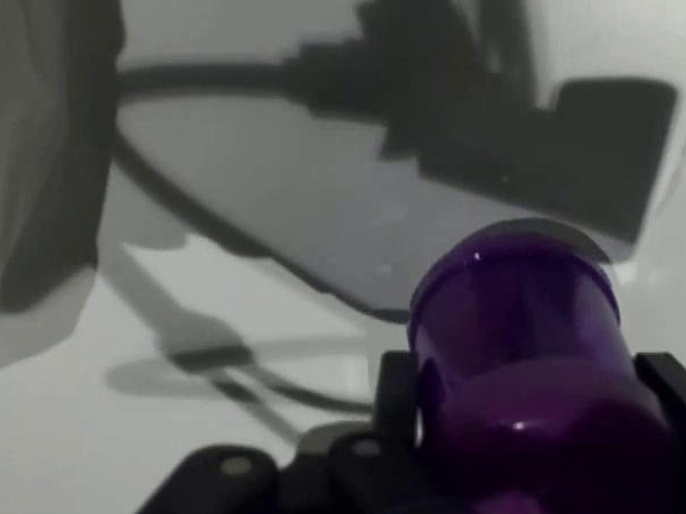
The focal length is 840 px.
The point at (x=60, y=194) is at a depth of 21.0 cm.
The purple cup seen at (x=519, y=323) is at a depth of 14.8 cm.
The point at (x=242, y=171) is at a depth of 20.2 cm.
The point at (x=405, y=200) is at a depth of 20.2 cm.
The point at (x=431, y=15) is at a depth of 17.7 cm.
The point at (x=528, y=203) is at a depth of 20.0 cm.
